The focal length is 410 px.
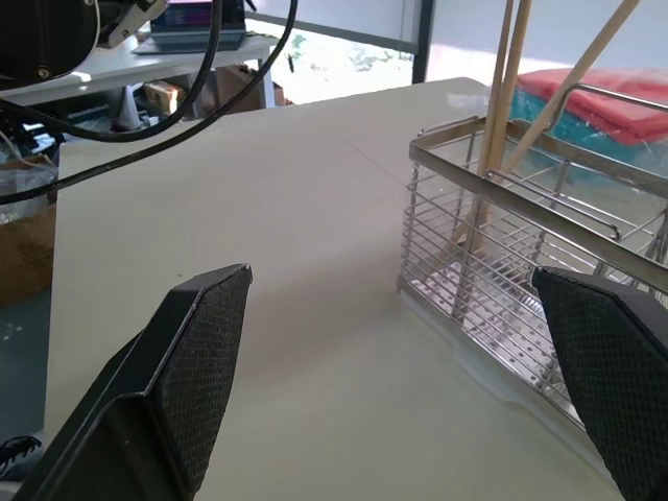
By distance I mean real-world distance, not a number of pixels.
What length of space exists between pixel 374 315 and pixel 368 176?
0.803 feet

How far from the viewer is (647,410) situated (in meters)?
0.06

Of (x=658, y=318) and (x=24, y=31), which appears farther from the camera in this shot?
(x=24, y=31)

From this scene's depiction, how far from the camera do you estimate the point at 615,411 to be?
0.233ft

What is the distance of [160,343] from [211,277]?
2.4cm

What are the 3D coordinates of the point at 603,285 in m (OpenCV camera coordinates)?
(0.054, 0.007, 0.080)

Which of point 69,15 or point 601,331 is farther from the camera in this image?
point 69,15

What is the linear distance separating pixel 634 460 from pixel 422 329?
0.867 ft

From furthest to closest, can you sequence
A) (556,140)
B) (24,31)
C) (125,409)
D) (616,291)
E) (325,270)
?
(325,270) → (556,140) → (24,31) → (616,291) → (125,409)

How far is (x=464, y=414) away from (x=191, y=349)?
250mm

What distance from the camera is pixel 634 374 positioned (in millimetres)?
67

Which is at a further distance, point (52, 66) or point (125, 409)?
point (52, 66)

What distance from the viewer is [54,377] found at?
0.30 meters

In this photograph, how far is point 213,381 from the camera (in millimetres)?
76

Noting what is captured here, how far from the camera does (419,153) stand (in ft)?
0.94

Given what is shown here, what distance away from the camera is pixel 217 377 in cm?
7.9

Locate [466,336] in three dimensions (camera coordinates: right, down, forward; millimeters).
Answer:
(107, 67, 319)

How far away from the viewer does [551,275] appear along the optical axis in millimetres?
95

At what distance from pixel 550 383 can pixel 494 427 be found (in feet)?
0.15

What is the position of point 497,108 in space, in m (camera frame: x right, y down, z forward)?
(0.116, -0.099, 0.281)

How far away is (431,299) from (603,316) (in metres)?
0.28

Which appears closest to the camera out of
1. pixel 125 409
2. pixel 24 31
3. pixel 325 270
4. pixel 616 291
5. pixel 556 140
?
pixel 125 409

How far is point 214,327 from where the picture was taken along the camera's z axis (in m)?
0.08
